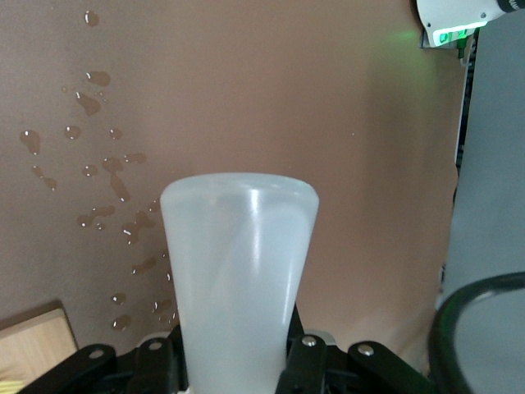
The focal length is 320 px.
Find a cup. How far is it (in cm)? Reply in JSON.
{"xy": [239, 227], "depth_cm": 11.4}
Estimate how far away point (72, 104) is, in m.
0.278
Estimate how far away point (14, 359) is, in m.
0.281
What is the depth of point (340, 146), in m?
0.500
